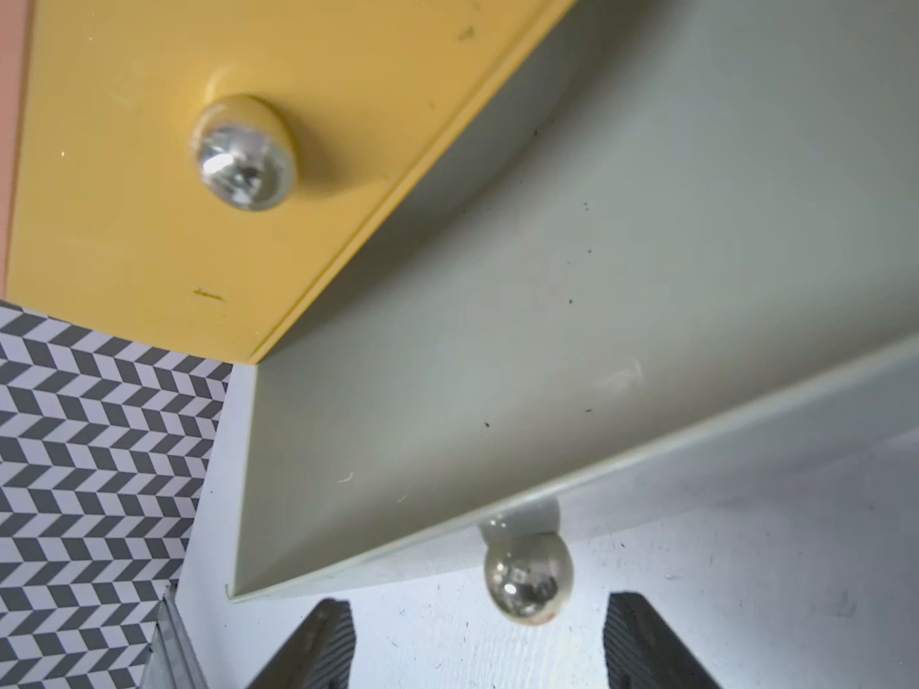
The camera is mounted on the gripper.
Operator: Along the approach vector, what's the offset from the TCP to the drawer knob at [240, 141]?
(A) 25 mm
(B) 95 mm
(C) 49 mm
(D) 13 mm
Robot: A
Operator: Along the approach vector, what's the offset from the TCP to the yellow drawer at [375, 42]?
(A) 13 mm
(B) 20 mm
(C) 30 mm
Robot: C
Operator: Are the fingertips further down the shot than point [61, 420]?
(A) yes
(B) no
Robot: A
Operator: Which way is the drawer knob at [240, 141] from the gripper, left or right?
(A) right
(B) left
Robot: B
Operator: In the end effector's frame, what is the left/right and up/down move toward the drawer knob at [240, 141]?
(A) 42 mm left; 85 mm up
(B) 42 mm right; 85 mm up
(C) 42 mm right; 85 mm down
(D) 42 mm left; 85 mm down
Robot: A
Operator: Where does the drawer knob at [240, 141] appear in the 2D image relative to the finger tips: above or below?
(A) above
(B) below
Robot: A
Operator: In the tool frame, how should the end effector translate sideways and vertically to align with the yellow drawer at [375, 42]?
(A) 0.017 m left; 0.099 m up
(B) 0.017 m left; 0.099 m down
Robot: A
